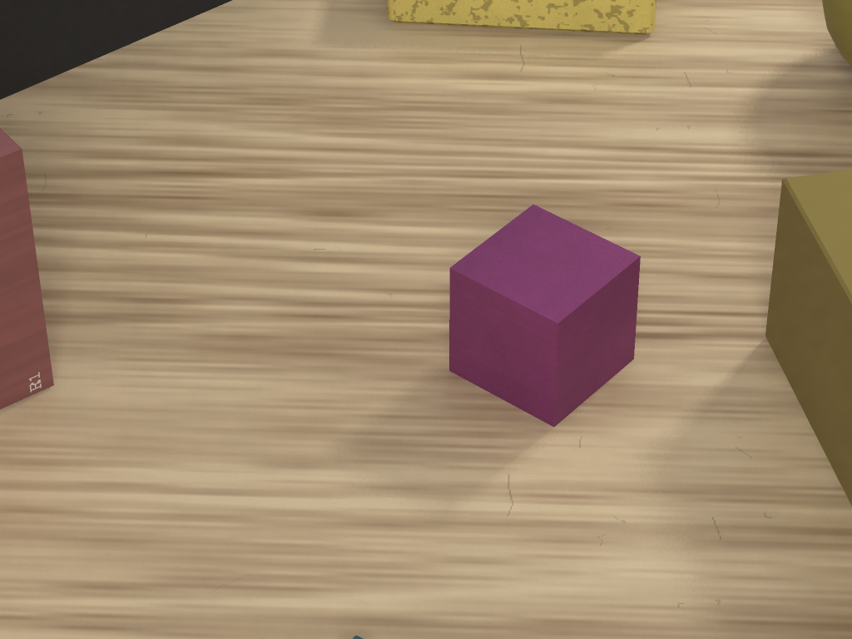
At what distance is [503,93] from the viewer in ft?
2.53

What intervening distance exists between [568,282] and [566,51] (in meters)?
0.17

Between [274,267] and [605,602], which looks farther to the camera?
[274,267]

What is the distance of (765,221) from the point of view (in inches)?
28.31

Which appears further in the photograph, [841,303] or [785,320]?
[785,320]

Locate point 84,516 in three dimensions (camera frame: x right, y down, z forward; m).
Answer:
(-0.086, 0.050, 0.627)

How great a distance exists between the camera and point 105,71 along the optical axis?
781mm

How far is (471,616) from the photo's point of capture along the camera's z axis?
1.966 feet

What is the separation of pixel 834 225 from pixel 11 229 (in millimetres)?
208

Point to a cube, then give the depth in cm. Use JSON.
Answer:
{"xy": [543, 314], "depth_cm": 63.1}

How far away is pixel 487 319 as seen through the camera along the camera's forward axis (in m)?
0.65

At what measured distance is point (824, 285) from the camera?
62.3 cm

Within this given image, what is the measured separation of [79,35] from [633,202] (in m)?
0.18

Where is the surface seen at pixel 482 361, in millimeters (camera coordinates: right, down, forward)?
(15, 11, 657)

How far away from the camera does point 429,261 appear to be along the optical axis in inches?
27.78

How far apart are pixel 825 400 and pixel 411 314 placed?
121mm

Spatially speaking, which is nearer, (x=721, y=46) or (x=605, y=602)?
(x=605, y=602)

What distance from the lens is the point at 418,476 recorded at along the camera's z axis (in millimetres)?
637
